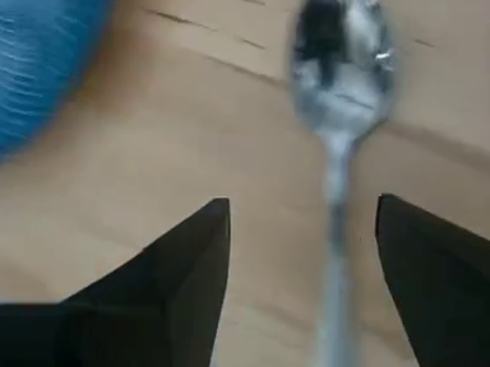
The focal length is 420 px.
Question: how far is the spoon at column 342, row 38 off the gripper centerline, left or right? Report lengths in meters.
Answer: right: 0.020 m

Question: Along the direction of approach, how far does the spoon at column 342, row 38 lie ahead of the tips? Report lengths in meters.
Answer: 0.064 m

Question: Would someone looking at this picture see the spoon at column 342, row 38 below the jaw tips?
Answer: no

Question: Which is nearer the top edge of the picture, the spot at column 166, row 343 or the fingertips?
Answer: the fingertips

